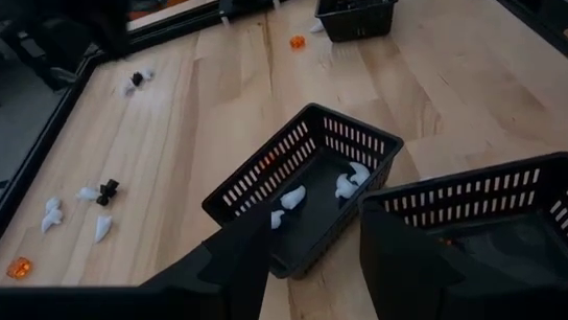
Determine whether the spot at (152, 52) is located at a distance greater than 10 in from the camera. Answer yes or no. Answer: yes
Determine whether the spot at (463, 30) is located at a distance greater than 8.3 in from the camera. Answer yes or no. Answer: yes
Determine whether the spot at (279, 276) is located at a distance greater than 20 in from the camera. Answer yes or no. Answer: no
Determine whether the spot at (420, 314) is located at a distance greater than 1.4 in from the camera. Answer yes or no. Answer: yes
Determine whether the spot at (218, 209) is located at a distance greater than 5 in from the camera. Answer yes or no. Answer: yes
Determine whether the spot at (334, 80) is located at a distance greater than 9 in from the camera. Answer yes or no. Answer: yes
